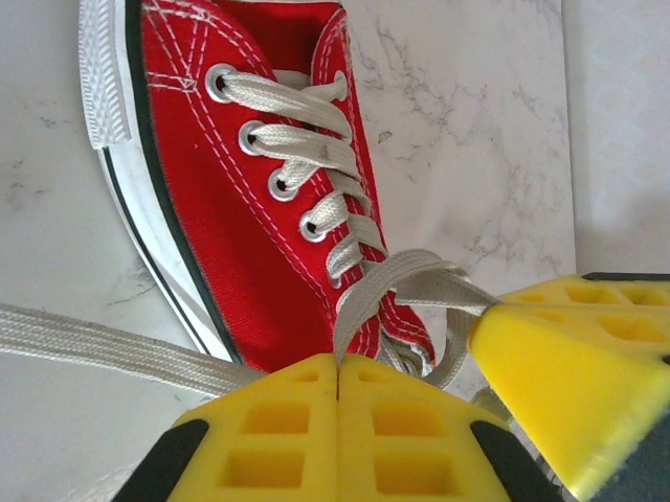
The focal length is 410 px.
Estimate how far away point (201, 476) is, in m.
0.053
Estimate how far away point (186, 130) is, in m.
0.105
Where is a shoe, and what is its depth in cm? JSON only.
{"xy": [224, 122], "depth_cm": 11.0}
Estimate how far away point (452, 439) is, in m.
0.060
